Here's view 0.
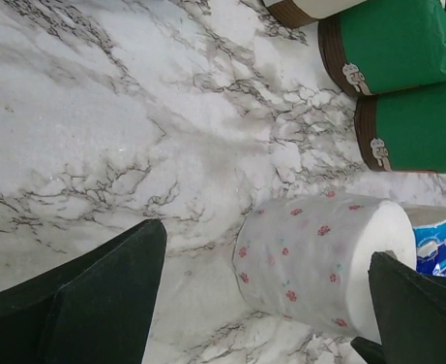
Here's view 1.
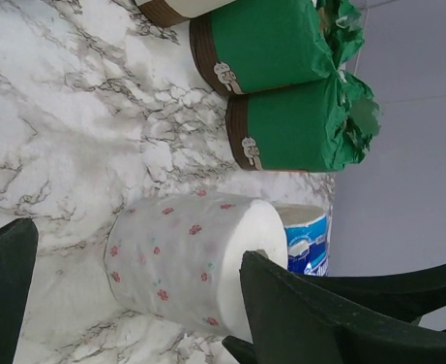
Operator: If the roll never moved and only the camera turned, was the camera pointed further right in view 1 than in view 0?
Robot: Yes.
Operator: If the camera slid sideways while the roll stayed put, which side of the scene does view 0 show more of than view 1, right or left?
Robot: Left.
